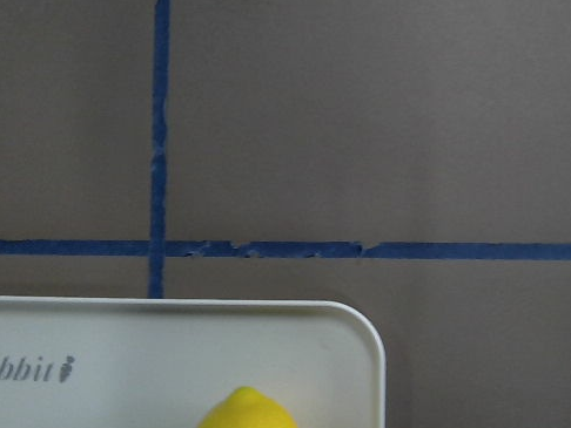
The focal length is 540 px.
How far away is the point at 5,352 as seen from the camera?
355 mm

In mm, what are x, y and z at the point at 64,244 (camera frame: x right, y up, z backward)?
(-142, -20, -357)

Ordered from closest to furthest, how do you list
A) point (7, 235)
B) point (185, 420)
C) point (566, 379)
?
point (566, 379) → point (185, 420) → point (7, 235)

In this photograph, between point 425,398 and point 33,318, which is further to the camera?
point 33,318

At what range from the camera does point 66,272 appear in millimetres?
355

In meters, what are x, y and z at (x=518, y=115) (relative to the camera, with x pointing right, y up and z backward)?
(0.141, 0.060, -0.321)

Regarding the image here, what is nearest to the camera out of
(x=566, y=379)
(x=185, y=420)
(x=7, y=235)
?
(x=566, y=379)

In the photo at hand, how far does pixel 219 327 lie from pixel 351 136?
14.4 centimetres

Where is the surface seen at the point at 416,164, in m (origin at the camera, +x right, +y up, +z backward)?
(0.080, 0.030, -0.328)

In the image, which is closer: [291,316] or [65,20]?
[291,316]

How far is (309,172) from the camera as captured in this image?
1.107 feet

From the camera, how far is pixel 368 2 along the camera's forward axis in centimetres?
34.0

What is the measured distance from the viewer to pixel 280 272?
0.335 m

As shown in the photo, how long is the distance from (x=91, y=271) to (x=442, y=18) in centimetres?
27.2

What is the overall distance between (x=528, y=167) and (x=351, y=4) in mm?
149

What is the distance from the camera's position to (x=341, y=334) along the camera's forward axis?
12.77 inches

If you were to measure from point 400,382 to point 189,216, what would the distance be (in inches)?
6.48

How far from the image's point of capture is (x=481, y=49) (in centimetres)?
32.7

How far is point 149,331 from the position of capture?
13.48 inches

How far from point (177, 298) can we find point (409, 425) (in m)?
0.160

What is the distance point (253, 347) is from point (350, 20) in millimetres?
213

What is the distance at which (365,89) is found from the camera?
336 millimetres

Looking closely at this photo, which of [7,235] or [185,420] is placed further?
[7,235]
